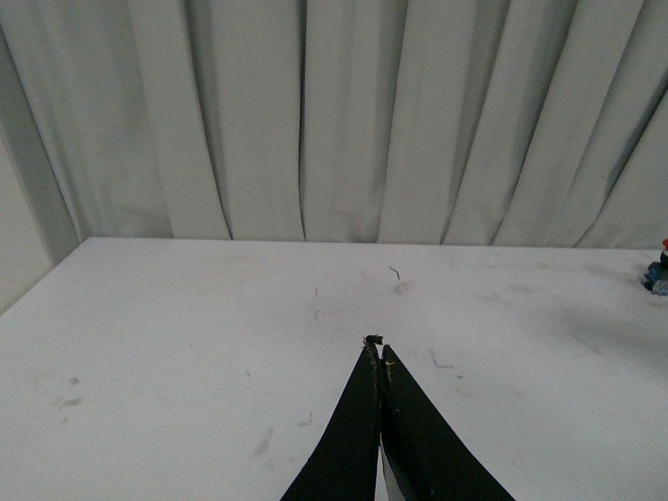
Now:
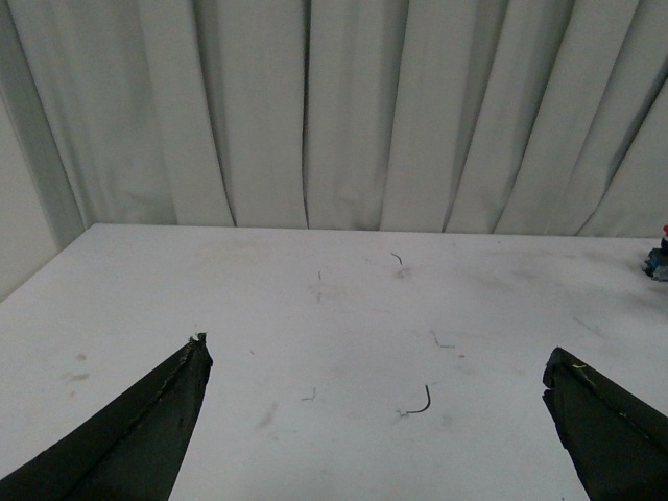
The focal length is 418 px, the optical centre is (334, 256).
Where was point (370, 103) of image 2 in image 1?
[366, 117]
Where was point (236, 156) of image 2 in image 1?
[231, 169]
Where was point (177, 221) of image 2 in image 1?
[173, 235]
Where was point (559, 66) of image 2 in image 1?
[559, 80]
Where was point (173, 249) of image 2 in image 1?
[168, 264]
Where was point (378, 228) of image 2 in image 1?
[375, 240]
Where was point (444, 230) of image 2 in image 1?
[442, 242]
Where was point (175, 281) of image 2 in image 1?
[170, 297]
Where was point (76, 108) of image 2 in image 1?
[68, 121]
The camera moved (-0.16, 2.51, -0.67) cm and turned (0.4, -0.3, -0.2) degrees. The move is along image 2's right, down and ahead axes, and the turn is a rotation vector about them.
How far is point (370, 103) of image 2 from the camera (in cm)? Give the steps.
Match in image 1: (366, 117)
Lens distortion: small
Corrected for the turn = (366, 117) rotated by (-0.4, 0.3, 0.2) degrees = (369, 120)
Parallax in y = 120 - 103 = 17 px
Pixels from centre = 120 - 256 = -136 px
Depth = (focal length * move down - pixels from centre * move ahead) / parallax = (418 * 2.51 - (-136) * (-0.67)) / 17 = (1049.18 - 91.12) / 17 = 958.06 / 17 = 56.4 cm
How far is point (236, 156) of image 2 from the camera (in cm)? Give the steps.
Match in image 1: (231, 169)
Lens distortion: small
Corrected for the turn = (231, 169) rotated by (-0.4, 0.3, 0.2) degrees = (234, 172)
Parallax in y = 172 - 156 = 16 px
Pixels from centre = 172 - 256 = -84 px
Depth = (focal length * move down - pixels from centre * move ahead) / parallax = (418 * 2.51 - (-84) * (-0.67)) / 16 = (1049.18 - 56.28) / 16 = 992.9 / 16 = 62.1 cm
